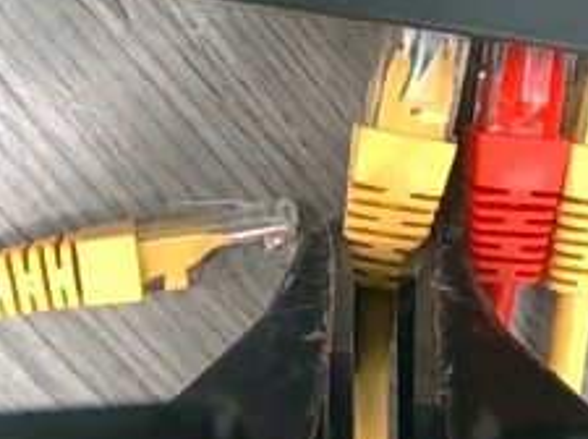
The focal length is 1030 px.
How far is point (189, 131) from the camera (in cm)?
14.7
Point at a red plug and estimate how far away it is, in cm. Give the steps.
Position in the image: (518, 150)
Edge pixels: (466, 184), (560, 184)
Size in pixels = 560 − 466 = 94 px
Real size ≈ 1.3 cm
Depth = focal length × real size / size in pixels = 1030 × 1.3 / 94 = 14.2 cm
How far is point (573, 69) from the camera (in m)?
0.14
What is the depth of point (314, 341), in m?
0.10
